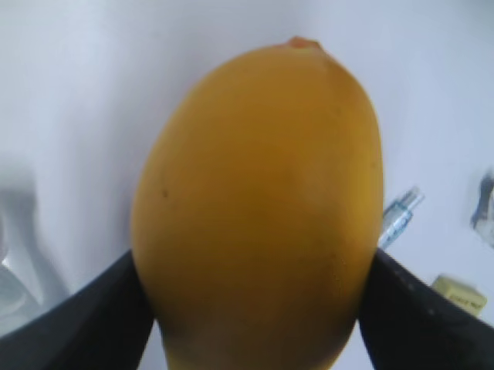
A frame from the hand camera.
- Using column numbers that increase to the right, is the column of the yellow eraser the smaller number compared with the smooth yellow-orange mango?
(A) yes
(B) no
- B
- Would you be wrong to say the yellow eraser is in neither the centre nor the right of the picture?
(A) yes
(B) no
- A
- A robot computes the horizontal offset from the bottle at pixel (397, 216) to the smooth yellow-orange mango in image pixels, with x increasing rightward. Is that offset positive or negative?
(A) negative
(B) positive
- A
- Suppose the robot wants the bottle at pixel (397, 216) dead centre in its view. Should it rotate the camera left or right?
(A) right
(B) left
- A
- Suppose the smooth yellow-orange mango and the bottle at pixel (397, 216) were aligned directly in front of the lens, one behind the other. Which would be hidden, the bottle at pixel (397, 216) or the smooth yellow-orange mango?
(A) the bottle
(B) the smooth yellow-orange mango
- A
